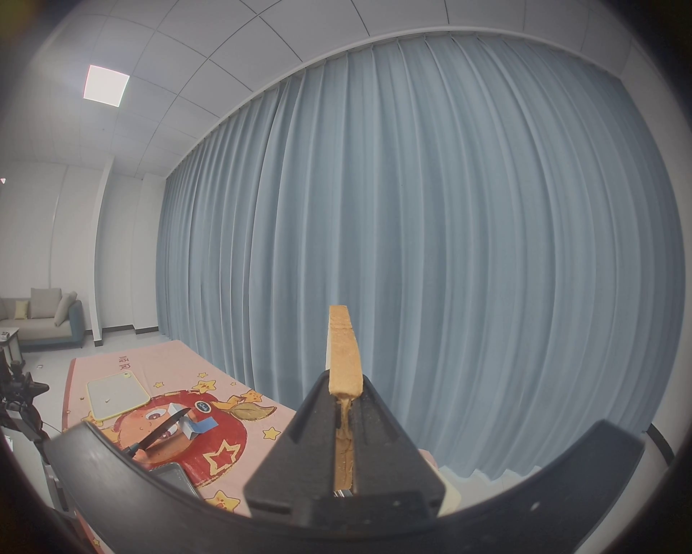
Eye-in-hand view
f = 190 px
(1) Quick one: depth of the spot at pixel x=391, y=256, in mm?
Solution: It's about 828 mm away.
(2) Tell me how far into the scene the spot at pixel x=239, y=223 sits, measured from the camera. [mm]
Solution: Approximately 1232 mm.
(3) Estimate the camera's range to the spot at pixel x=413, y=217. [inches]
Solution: The camera is 30.9 in from the spot at pixel x=413, y=217.
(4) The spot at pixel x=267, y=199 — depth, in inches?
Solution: Its depth is about 43.7 in.
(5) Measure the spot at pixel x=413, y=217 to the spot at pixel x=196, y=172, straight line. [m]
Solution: Best guess: 2.565 m.
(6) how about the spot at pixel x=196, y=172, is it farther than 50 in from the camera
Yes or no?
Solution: Yes
